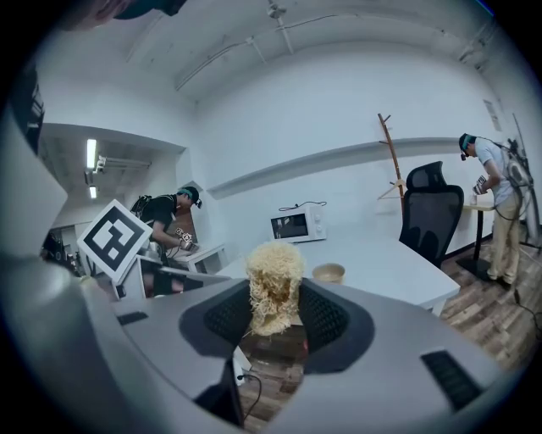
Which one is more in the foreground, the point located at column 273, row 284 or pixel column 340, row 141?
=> point located at column 273, row 284
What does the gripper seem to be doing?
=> Picking up or moving dried noodles
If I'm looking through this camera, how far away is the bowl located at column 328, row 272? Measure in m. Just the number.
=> 0.45
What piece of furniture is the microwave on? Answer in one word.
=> Table
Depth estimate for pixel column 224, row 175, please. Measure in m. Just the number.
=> 1.52
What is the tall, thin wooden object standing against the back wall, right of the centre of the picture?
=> A coat rack
